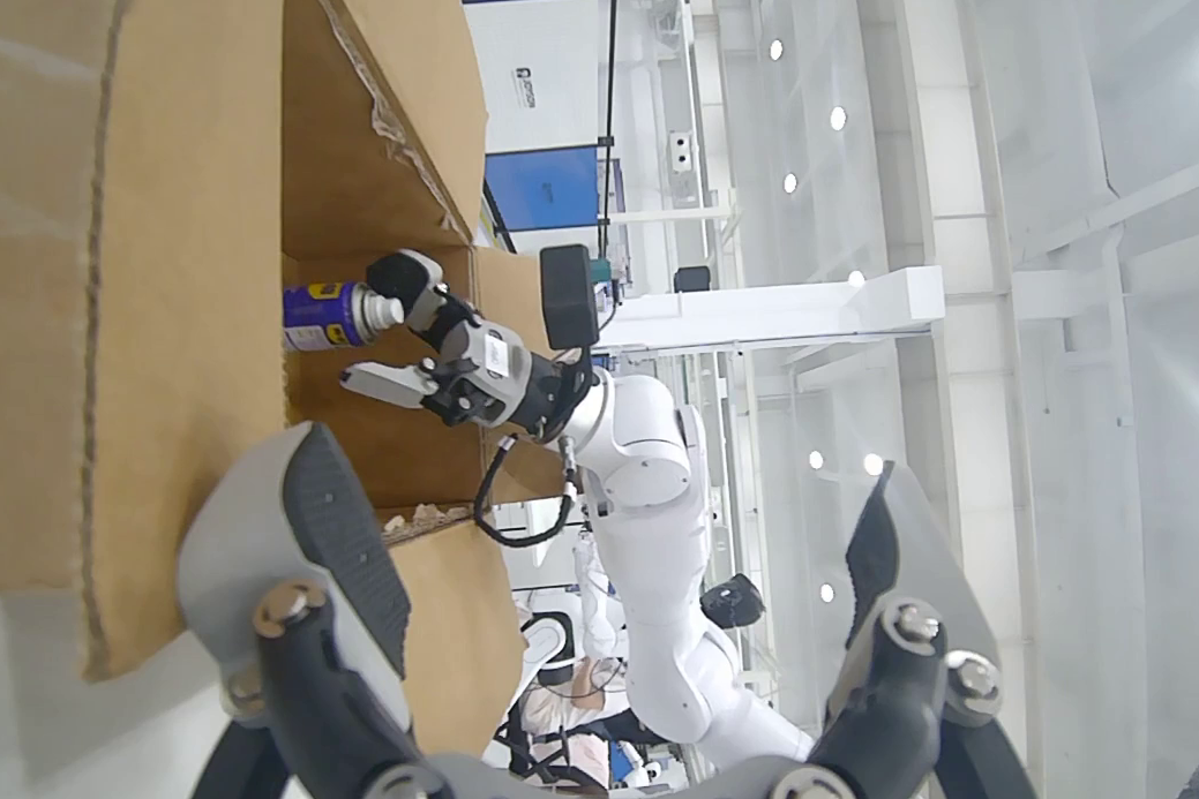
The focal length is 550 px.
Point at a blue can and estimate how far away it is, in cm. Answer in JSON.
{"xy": [319, 318], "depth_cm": 37.7}
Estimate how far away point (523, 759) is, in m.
2.589
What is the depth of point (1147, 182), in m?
3.366
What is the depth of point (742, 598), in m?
2.075
